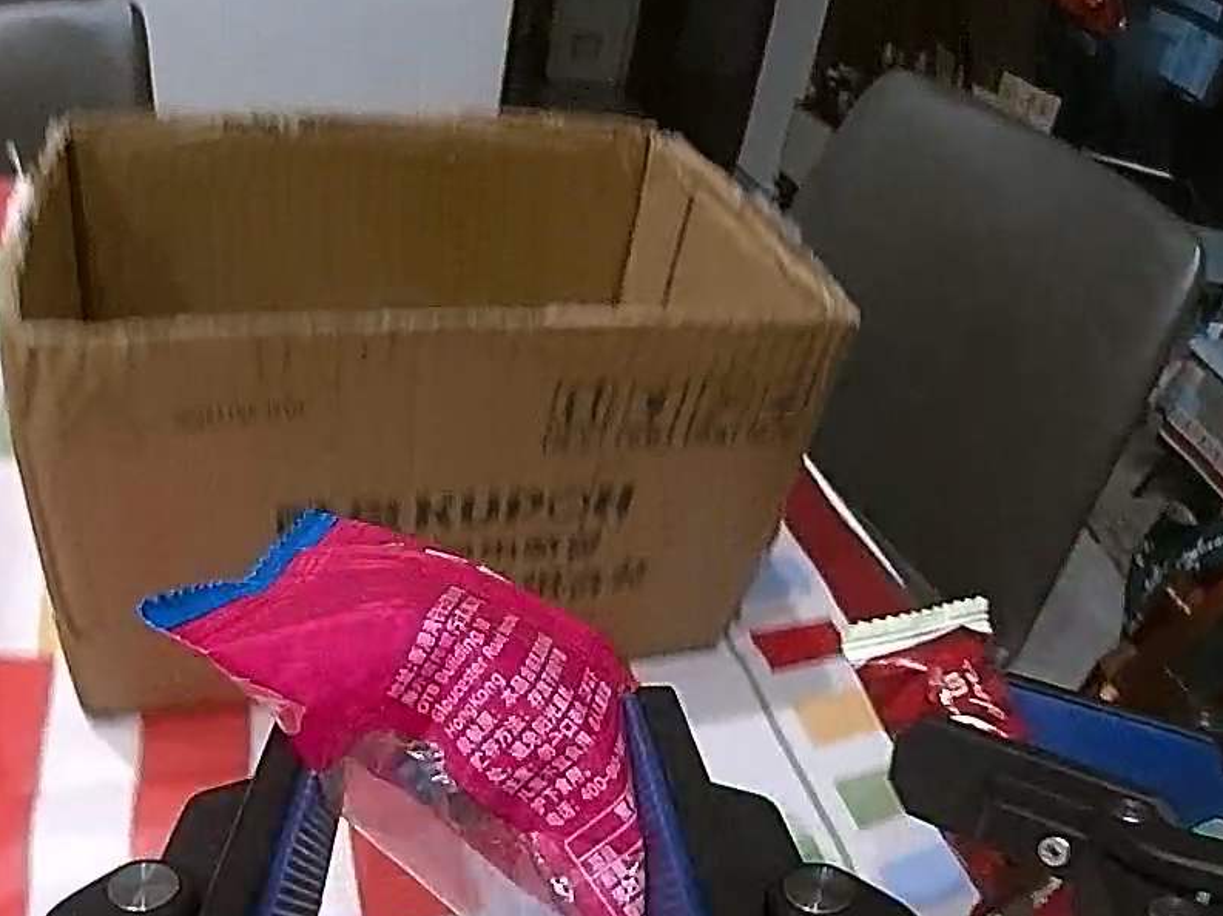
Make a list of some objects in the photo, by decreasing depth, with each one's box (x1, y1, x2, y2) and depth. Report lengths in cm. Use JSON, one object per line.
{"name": "gray chair", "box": [794, 74, 1201, 654], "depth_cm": 64.5}
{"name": "cardboard box", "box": [0, 116, 856, 709], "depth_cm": 23.3}

